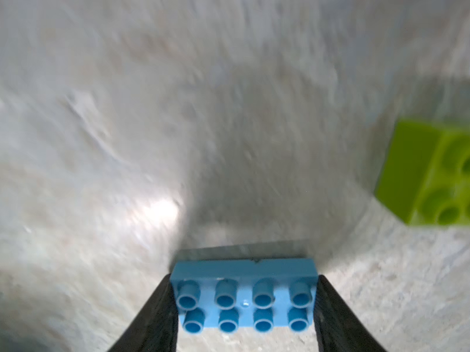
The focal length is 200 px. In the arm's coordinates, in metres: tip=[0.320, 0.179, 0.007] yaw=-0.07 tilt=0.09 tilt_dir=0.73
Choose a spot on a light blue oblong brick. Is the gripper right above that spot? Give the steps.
Light blue oblong brick: at (243, 292)
Spot straight below the gripper: (249, 286)
Gap right in the picture ~ -0.003 m
Gap up in the picture ~ 0.004 m
Picture right, in the arm's axes = (cos(yaw), sin(yaw)) = (cos(-0.07), sin(-0.07)) = (0.998, -0.070)
Picture up, in the arm's axes = (-sin(yaw), cos(yaw)) = (0.070, 0.998)
Move = gap right * picture right + gap up * picture up = -0.003 * (0.998, -0.070) + 0.004 * (0.070, 0.998) = (-0.003, 0.004) m
Goal = tip + move = (0.320, 0.179) + (-0.003, 0.004) = (0.317, 0.183) m
Length of the move = sqrt((-0.003)**2 + 0.004**2) = 0.005 m
Lined up (within 0.02 m)? 0.005 < 0.02, so yes
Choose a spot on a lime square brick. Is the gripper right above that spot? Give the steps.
Lime square brick: at (449, 174)
Spot straight below the gripper: (249, 286)
Gap right in the picture ~ 0.063 m
Gap up in the picture ~ 0.060 m
Picture right, in the arm's axes = (cos(yaw), sin(yaw)) = (cos(-0.07), sin(-0.07)) = (0.998, -0.070)
Picture up, in the arm's axes = (-sin(yaw), cos(yaw)) = (0.070, 0.998)
Move = gap right * picture right + gap up * picture up = 0.063 * (0.998, -0.070) + 0.060 * (0.070, 0.998) = (0.067, 0.055) m
Goal = tip + move = (0.320, 0.179) + (0.067, 0.055) = (0.387, 0.234) m
Length of the move = sqrt(0.067**2 + 0.055**2) = 0.087 m
Lined up (within 0.02 m)? 0.087 >= 0.02, so no
